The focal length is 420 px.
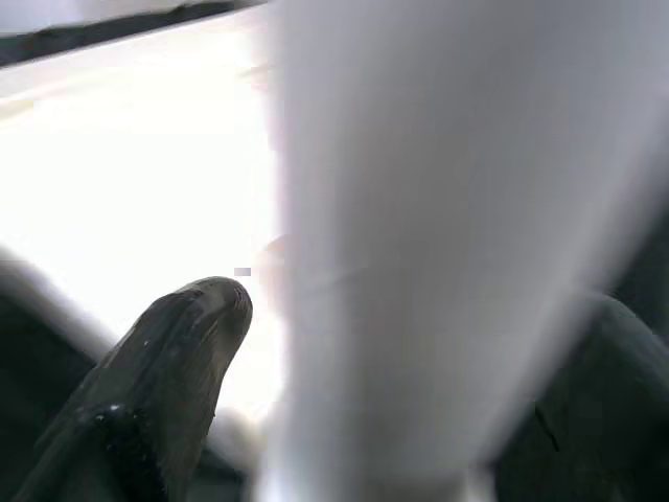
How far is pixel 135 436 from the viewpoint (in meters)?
0.063

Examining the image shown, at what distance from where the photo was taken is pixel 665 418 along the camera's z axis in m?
0.060

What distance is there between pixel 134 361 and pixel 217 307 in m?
0.017

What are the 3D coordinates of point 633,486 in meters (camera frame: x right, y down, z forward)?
(0.047, 0.038, 0.066)

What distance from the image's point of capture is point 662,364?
0.215 feet

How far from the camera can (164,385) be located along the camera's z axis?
2.85 inches

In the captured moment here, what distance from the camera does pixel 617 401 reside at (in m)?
0.066

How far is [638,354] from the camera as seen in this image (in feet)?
0.222

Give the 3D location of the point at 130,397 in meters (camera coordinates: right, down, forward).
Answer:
(-0.033, 0.024, 0.067)

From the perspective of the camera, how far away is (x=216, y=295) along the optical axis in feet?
0.246

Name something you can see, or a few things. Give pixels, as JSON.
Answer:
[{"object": "leg", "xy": [418, 231]}]

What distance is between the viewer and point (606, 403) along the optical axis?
68 mm

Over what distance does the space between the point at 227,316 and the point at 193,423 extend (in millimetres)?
19
